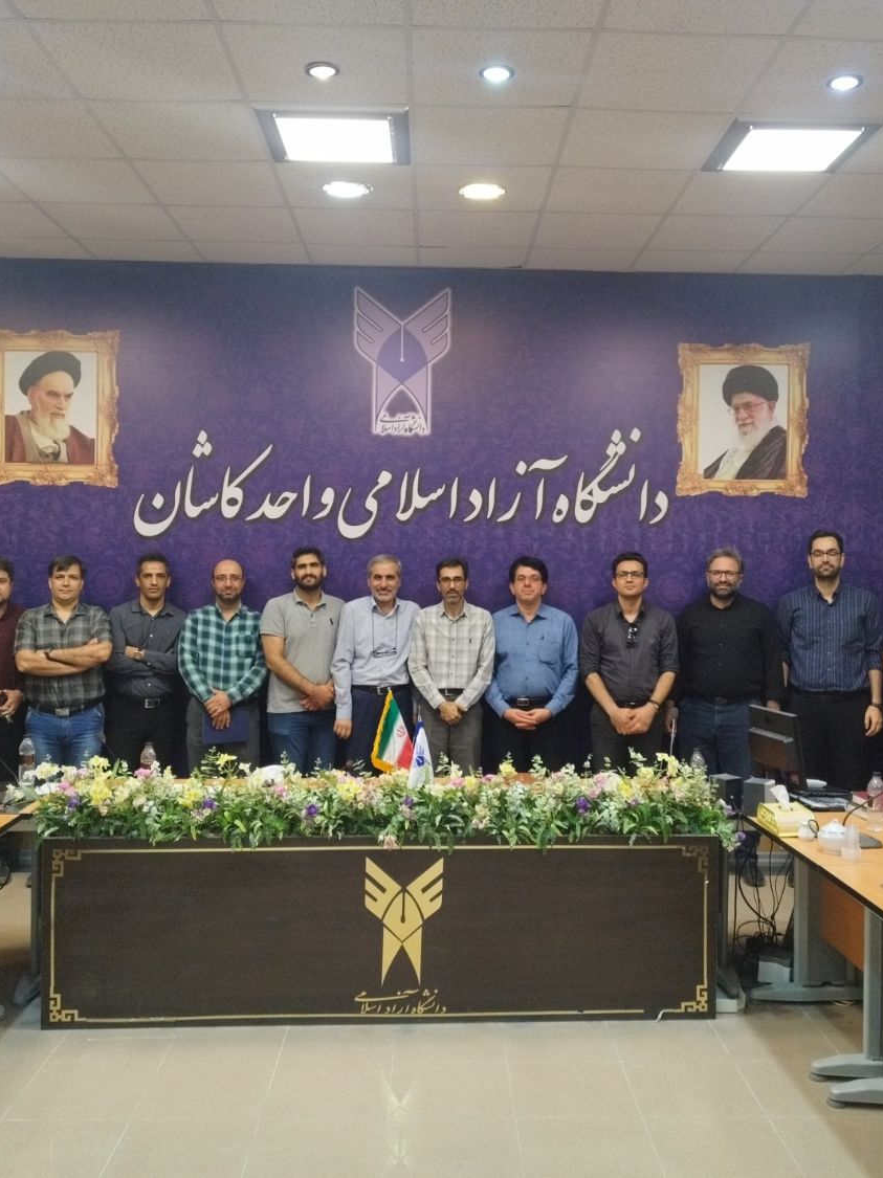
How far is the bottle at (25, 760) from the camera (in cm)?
469.6
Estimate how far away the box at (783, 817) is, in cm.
410.4
